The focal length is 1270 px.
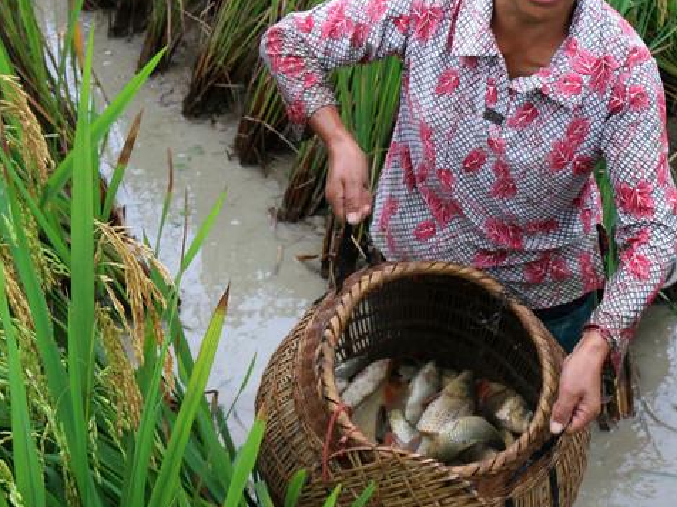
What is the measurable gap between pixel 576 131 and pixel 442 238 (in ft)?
1.21

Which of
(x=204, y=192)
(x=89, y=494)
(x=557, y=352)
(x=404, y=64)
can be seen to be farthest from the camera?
(x=204, y=192)

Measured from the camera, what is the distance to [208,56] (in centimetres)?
319

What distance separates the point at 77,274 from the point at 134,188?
1825mm

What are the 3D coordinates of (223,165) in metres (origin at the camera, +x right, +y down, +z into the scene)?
(-0.28, -0.22, 3.18)

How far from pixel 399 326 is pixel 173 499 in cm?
91

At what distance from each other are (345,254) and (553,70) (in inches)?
30.5

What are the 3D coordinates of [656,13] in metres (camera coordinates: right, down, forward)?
(0.70, -0.53, 2.76)

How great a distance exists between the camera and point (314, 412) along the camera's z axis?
5.91 feet

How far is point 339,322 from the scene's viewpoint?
1869 mm

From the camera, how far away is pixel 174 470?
1.31 meters

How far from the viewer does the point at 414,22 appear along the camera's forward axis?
2.01 m

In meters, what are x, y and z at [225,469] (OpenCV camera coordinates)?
(-0.14, 0.27, 1.65)

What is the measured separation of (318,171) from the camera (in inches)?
114

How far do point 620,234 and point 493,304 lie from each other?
0.27 meters

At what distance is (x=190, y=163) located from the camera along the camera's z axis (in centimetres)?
320

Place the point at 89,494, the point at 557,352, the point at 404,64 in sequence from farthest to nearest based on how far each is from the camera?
the point at 404,64 > the point at 557,352 > the point at 89,494

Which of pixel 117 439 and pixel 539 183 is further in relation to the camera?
pixel 539 183

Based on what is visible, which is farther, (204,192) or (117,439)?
(204,192)

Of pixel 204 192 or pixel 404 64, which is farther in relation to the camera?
pixel 204 192

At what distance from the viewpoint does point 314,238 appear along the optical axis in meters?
2.96

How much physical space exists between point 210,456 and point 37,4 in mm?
2494

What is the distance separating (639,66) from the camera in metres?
1.90
